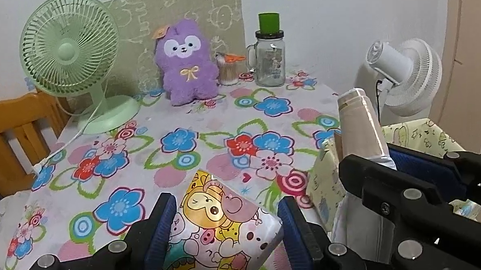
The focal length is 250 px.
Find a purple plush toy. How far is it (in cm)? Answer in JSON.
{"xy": [182, 57], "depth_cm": 57.2}
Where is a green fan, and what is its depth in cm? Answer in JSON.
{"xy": [70, 39], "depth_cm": 37.6}
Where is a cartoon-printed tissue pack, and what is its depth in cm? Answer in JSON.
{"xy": [223, 237], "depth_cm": 10.0}
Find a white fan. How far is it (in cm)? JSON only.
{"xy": [410, 68], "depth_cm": 64.3}
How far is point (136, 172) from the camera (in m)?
0.41
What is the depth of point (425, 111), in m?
1.03
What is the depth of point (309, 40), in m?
0.74
